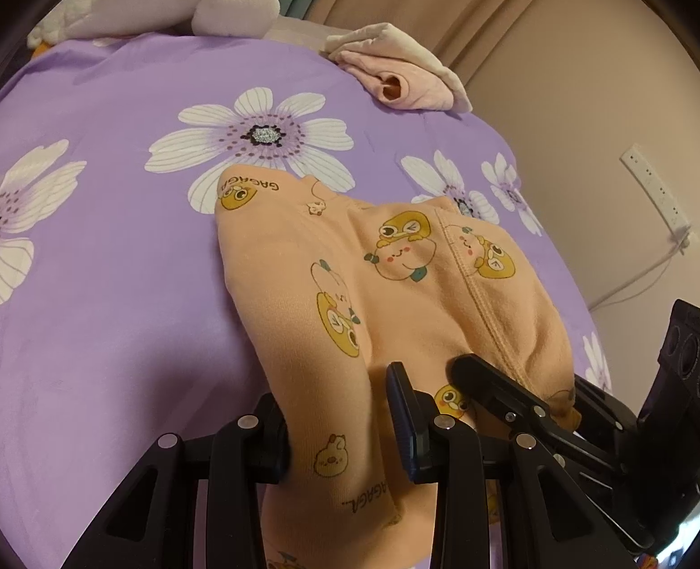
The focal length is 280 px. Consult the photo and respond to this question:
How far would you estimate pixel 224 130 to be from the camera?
0.247 m

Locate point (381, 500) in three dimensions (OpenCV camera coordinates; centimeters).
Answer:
(1.1, 7.5, 7.5)

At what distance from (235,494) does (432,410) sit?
65 mm

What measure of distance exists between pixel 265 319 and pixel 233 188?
83mm

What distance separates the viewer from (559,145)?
2.461 feet

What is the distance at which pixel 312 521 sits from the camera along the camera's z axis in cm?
6.3

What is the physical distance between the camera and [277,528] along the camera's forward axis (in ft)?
0.206

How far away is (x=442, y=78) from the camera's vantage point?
1.371 ft

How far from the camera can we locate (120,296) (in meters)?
0.125

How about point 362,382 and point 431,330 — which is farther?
point 431,330

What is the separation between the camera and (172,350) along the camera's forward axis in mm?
127

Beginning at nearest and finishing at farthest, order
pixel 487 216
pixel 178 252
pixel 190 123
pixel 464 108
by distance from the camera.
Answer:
pixel 178 252, pixel 190 123, pixel 487 216, pixel 464 108

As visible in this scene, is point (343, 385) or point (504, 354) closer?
point (343, 385)

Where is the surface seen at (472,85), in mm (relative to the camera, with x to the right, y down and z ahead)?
(620, -1027, 1051)

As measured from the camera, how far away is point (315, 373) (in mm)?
85

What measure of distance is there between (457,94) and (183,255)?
592mm

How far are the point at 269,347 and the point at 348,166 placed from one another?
0.262 meters
